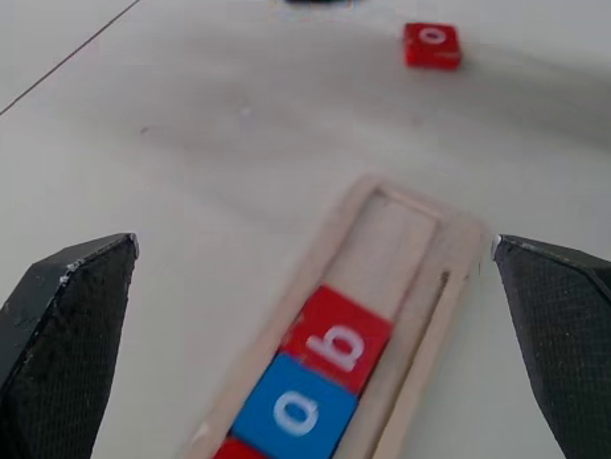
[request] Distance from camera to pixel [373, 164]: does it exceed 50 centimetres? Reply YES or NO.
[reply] NO.
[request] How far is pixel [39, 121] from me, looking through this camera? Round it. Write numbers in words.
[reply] Twenty-three centimetres.
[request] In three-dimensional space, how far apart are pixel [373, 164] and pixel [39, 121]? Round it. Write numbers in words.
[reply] Sixteen centimetres.
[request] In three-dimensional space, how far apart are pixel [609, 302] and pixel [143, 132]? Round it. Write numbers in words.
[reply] Twenty-one centimetres.
